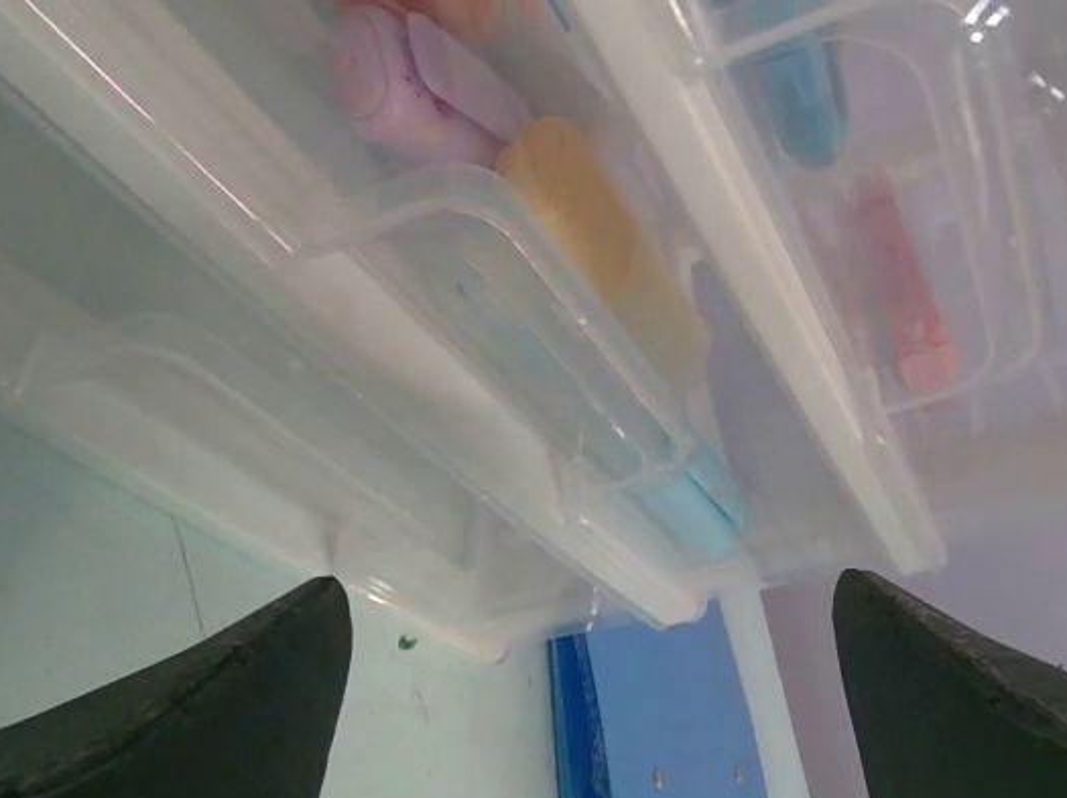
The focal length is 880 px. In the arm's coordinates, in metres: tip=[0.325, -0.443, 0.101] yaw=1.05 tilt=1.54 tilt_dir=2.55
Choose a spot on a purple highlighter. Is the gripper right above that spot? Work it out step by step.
Purple highlighter: pixel (433, 106)
Going straight down, the gripper lands at: (207, 692)
Error right in the picture ≈ -0.057 m (measured parallel to the ground, though from here the point appears right of the landing spot)
Error up in the picture ≈ 0.064 m
Picture right, in the arm's axes = (cos(yaw), sin(yaw)) = (cos(1.05), sin(1.05)) = (0.498, 0.867)
Picture up, in the arm's axes = (-sin(yaw), cos(yaw)) = (-0.867, 0.498)
Move = error right * picture right + error up * picture up = -0.057 * (0.498, 0.867) + 0.064 * (-0.867, 0.498) = (-0.084, -0.018) m
New position = tip + move = (0.325, -0.443) + (-0.084, -0.018) = (0.241, -0.461) m
Distance to move = sqrt((-0.084)^2 + (-0.018)^2) = 0.086 m
Lined up (within 0.02 m)? 0.086 >= 0.02, so no
